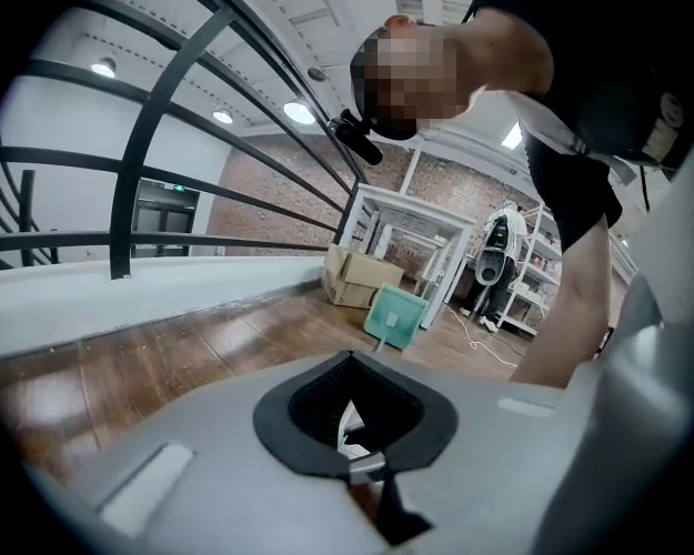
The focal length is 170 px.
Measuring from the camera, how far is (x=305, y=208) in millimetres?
3264

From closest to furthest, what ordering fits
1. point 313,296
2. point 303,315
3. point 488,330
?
point 303,315 < point 313,296 < point 488,330

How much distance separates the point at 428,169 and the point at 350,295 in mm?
2928

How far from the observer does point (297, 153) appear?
10.486 ft

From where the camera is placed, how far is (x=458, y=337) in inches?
42.21

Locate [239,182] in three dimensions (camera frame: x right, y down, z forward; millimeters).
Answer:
(-2986, -2629, 3796)

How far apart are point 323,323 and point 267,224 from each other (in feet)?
12.075

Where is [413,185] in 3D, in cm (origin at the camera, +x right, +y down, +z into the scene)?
(117.9, -162.7, 262.7)

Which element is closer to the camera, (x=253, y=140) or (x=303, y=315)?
(x=303, y=315)

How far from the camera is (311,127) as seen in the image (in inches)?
118.14

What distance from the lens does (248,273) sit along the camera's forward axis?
2.250ft

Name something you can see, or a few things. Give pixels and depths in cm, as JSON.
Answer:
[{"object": "pan", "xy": [395, 315], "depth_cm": 75.2}]

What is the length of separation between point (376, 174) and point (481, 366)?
3185 millimetres

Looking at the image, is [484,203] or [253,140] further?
[253,140]

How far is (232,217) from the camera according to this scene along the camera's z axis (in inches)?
156.29

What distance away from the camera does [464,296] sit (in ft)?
8.429

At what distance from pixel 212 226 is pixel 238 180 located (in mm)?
1707

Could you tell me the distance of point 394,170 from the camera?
105.55 inches
